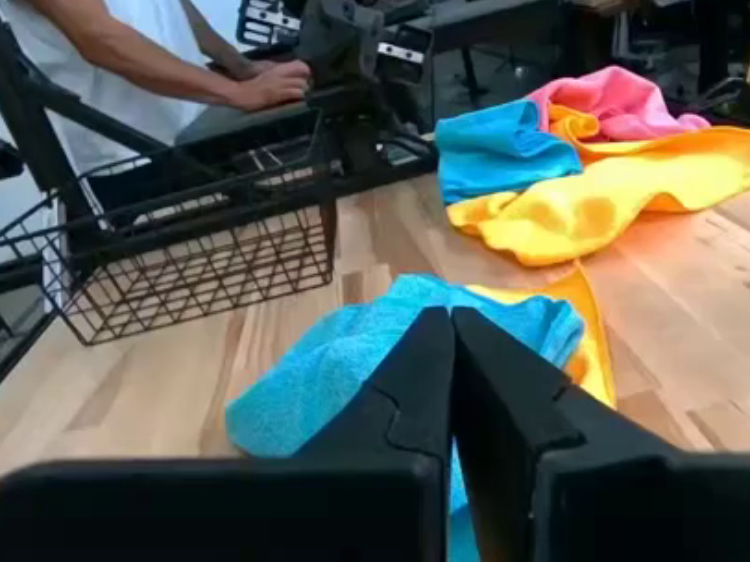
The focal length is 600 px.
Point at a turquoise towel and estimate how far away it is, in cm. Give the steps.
Location: (501, 154)
Edges: (440, 165), (553, 136)
Apparent size = √((553 − 440)² + (165 − 136)²) = 117 px
Actual size ≈ 12.6 cm
Distance from the camera = focal length × actual size ÷ apparent size = 600 × 12.6 ÷ 117 = 64.6 cm
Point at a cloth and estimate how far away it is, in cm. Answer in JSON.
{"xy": [673, 174], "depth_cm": 53.5}
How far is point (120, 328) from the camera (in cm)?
56.4
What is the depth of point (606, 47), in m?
2.80
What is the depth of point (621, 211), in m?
0.47
